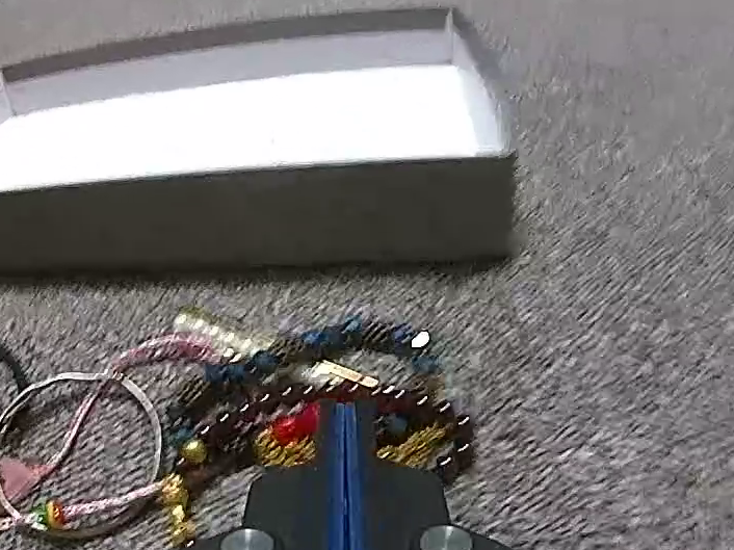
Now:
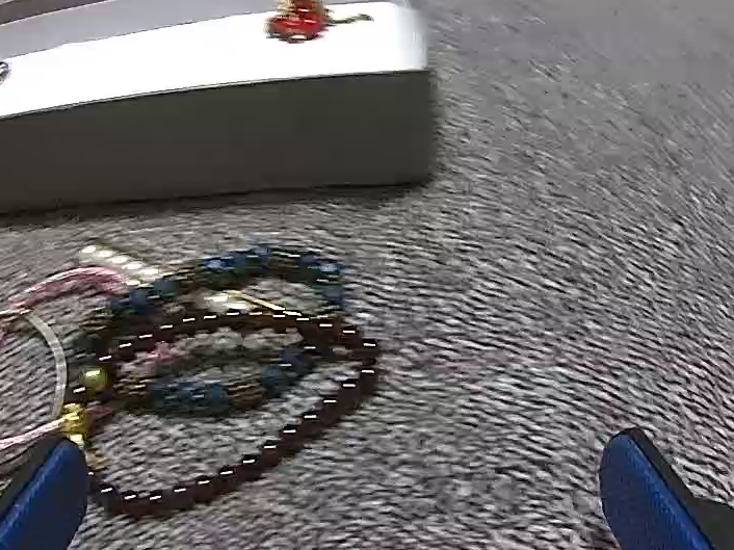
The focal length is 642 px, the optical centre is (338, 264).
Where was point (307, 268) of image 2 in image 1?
[397, 343]
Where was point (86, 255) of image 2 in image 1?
[179, 324]
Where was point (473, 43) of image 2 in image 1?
[539, 112]
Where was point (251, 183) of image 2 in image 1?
[338, 256]
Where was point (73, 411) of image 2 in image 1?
[174, 482]
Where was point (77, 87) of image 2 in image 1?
[148, 144]
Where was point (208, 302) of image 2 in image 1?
[304, 375]
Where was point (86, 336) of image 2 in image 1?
[182, 403]
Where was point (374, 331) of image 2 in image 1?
[464, 405]
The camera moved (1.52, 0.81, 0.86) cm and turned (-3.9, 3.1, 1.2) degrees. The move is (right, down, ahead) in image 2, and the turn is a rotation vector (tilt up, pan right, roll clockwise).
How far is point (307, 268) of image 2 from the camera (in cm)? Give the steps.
Same point in image 1: (397, 343)
Lens distortion: small
Without the rotation = (397, 343) rotated by (3.9, -3.1, -1.2) degrees = (363, 298)
Disparity in x = 363 − 307 = 56 px
Pixels from centre = 363 − 338 = 25 px
Depth = (focal length × move right − pixels from centre × move ahead) / disparity = (642 × 1.52 − 25 × 0.86) / 56 = (975.84 − 21.5) / 56 = 954.34 / 56 = 17.0 cm
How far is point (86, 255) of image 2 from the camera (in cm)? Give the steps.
Same point in image 1: (179, 324)
Lens distortion: too large to triangulate
Depth by eye ≈ 17.6 cm
